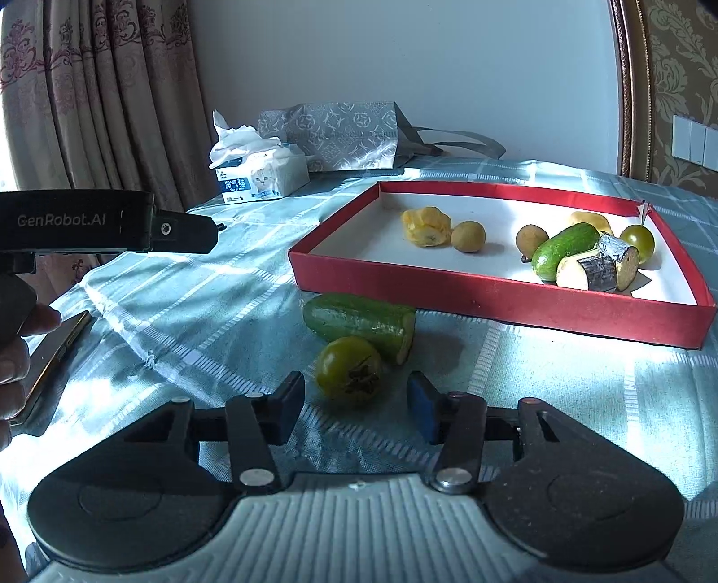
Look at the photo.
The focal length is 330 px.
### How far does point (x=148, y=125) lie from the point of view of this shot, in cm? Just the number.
75.9

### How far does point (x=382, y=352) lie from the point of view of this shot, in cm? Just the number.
17.1

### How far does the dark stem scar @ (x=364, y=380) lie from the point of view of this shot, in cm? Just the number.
15.1

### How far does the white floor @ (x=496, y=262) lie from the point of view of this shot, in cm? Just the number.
25.2

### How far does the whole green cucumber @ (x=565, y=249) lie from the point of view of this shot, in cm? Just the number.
20.4

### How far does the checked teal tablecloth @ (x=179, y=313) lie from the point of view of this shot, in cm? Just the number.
26.4

